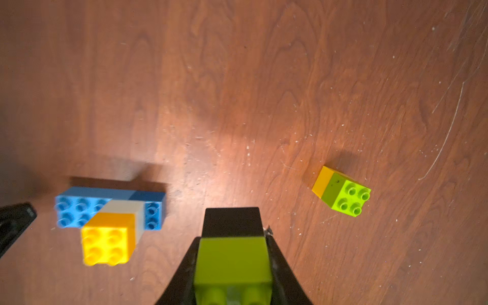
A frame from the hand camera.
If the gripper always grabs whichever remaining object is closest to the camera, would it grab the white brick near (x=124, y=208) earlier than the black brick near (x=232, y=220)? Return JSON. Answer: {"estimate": "no"}
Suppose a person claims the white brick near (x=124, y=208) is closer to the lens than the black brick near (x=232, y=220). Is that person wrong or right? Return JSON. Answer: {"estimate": "wrong"}
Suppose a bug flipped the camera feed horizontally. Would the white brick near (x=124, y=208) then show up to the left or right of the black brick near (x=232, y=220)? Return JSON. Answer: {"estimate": "right"}
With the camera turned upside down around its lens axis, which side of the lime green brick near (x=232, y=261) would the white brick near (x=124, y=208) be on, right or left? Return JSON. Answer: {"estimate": "right"}
